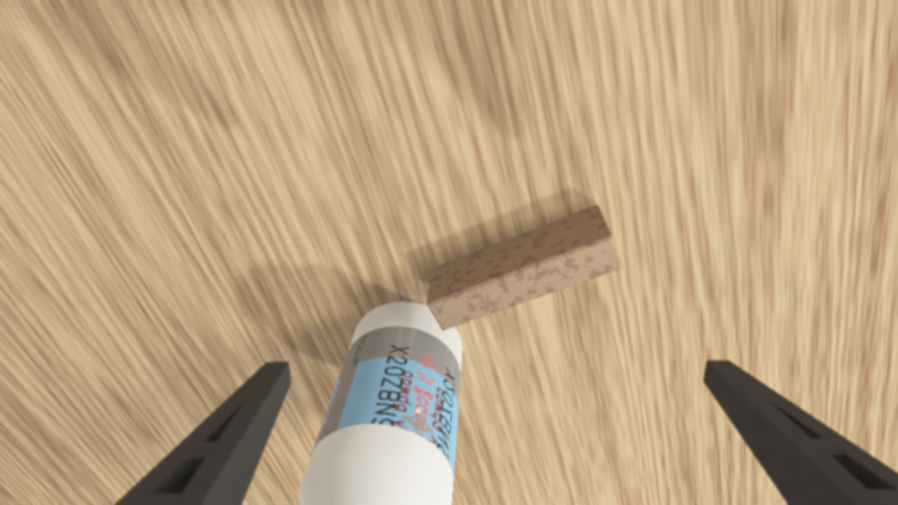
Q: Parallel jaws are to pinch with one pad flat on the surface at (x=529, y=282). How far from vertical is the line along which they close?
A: 0°
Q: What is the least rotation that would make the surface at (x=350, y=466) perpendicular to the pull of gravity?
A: 67°
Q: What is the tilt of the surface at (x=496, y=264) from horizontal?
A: 90°
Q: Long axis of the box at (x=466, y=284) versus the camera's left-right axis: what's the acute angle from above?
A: 26°
